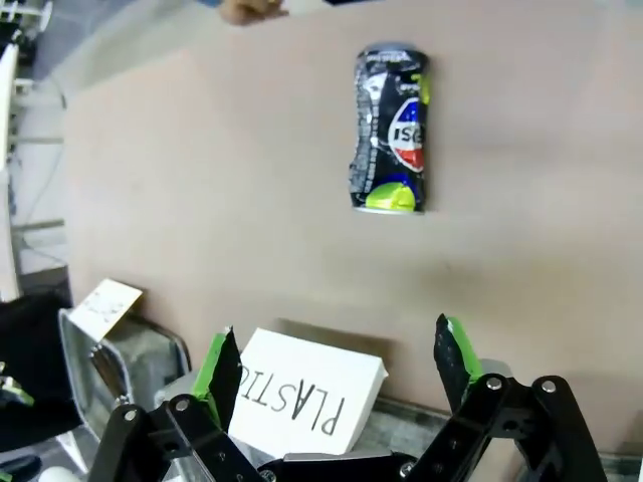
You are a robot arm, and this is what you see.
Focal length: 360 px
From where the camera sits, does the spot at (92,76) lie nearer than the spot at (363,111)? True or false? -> False.
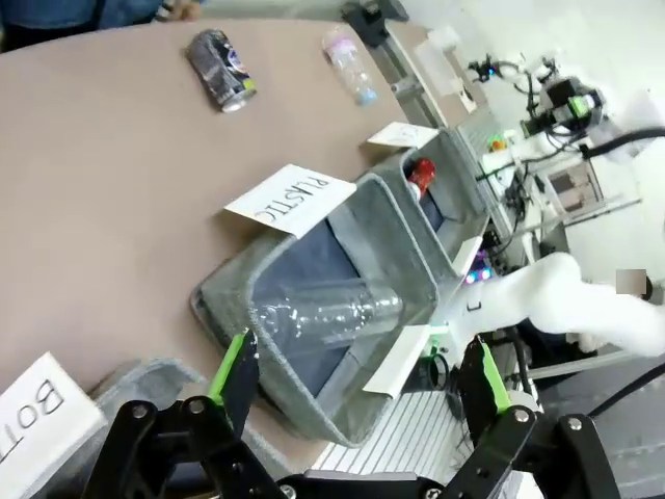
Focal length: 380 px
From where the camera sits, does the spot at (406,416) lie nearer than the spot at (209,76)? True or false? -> False.
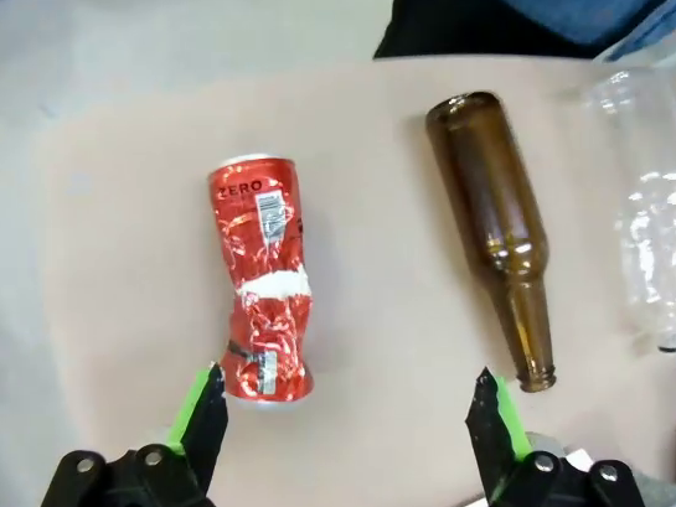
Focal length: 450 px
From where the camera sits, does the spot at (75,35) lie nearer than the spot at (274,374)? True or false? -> False.
